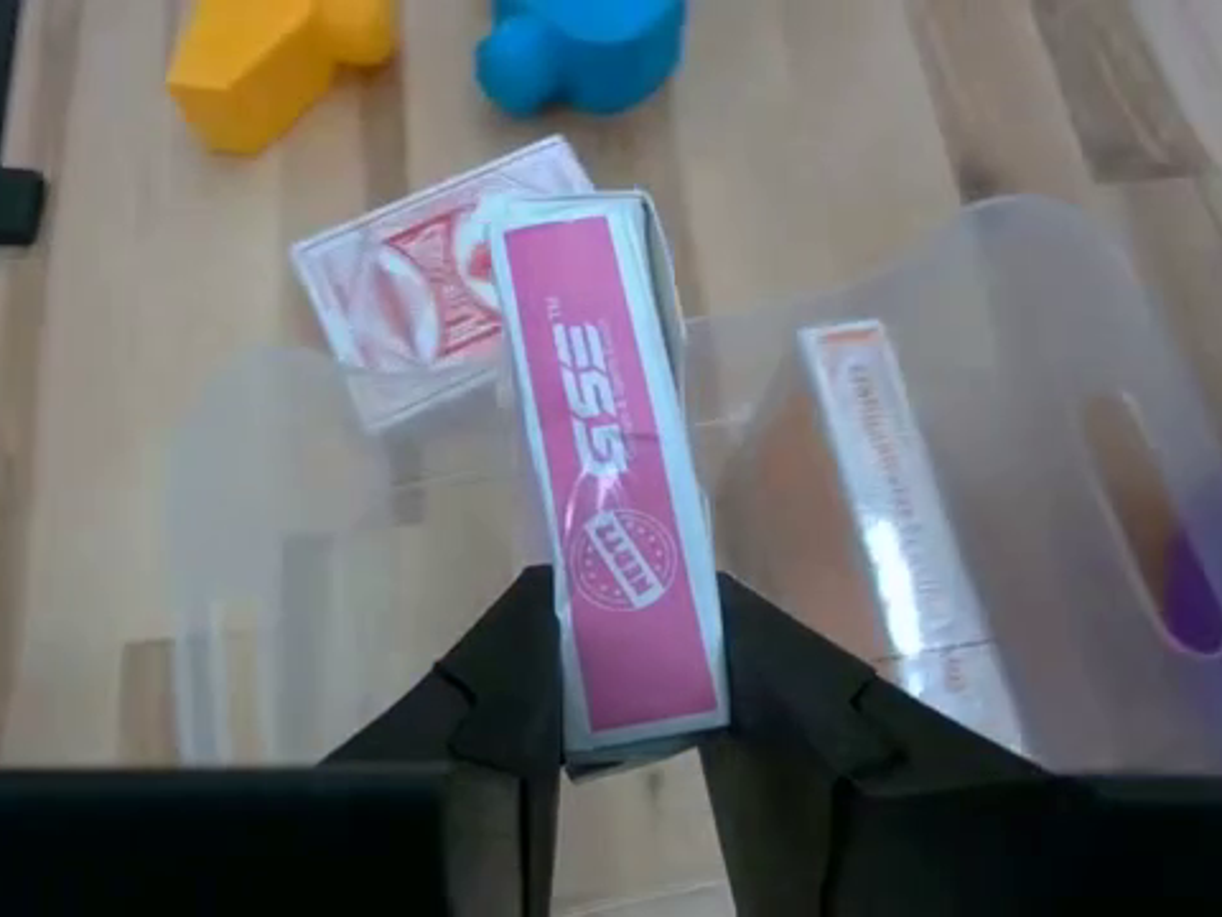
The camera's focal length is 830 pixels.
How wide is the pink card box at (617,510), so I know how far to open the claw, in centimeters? approximately 1.7 cm
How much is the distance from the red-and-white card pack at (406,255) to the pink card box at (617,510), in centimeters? approximately 17.4 cm
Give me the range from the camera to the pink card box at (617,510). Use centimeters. approximately 8.9 cm
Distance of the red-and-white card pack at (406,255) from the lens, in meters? approximately 0.243 m
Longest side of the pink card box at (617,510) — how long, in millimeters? approximately 66 mm
